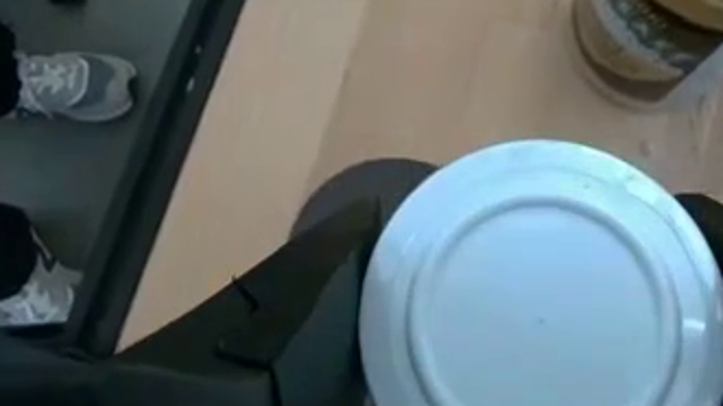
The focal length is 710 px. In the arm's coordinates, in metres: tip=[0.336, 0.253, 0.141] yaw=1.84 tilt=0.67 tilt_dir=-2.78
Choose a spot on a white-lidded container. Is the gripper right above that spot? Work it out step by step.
White-lidded container: at (544, 306)
Where the gripper would land: (523, 222)
Offset right in the image ≈ 0.002 m
Offset up in the image ≈ -0.013 m
Image right, in the arm's axes = (cos(yaw), sin(yaw)) = (cos(1.84), sin(1.84)) = (-0.266, 0.964)
Image up, in the arm's axes = (-sin(yaw), cos(yaw)) = (-0.964, -0.266)
Move = offset right × image right + offset up × image up = 0.002 × (-0.266, 0.964) + (-0.013) × (-0.964, -0.266) = (0.012, 0.005) m
New position = tip + move = (0.336, 0.253) + (0.012, 0.005) = (0.348, 0.258) m
Length of the move = √(0.012² + 0.005²) = 0.013 m
Lined up (within 0.02 m)? 0.013 < 0.02, so yes
